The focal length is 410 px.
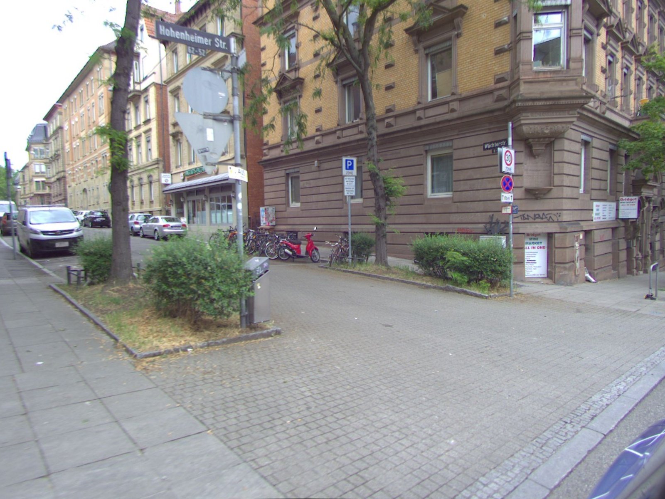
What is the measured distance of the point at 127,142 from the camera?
25.6ft

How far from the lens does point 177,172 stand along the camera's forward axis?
32.7m

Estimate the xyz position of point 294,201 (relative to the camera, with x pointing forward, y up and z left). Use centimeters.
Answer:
(2255, 251, 212)

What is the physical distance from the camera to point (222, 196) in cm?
3245

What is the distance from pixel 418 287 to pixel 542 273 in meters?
5.84

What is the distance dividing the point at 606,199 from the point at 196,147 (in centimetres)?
1673

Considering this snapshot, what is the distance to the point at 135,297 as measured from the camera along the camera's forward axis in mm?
7104

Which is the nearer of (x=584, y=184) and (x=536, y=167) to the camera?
(x=536, y=167)

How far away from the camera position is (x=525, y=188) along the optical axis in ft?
36.6

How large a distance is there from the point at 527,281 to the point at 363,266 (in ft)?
16.7

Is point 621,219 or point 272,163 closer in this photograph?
point 621,219

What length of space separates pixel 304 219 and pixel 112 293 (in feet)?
48.4

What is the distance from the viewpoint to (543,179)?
45.8 ft

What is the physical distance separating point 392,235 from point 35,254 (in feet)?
48.8

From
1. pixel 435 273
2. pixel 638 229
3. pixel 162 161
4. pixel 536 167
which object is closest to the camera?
pixel 435 273

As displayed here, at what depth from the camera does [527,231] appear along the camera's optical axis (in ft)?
46.2

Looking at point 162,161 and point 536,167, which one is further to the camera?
point 162,161

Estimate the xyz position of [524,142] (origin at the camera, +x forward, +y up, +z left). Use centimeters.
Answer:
(1367, 331, -615)

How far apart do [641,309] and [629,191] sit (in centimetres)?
1271

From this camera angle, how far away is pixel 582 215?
14807 millimetres

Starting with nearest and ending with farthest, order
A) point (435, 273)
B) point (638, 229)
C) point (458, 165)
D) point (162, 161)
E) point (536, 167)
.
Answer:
point (435, 273)
point (536, 167)
point (458, 165)
point (638, 229)
point (162, 161)

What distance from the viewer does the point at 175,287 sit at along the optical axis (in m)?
4.99

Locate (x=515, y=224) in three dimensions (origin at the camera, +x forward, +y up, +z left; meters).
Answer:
(13.81, 0.78, -5.92)
